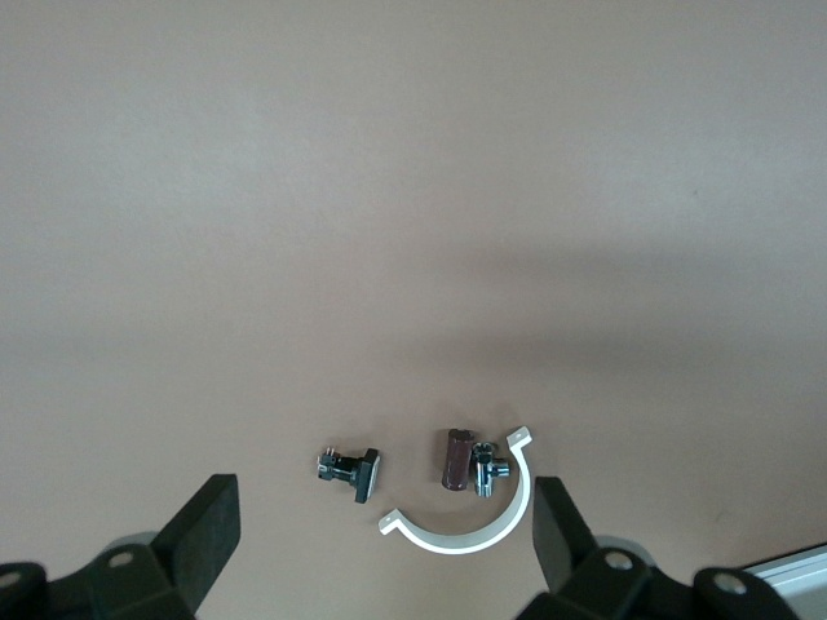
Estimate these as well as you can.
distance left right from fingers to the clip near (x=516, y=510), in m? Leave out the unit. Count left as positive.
-0.120
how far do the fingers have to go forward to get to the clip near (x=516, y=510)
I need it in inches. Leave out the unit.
15.0
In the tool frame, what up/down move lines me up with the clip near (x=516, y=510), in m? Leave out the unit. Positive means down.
0.191
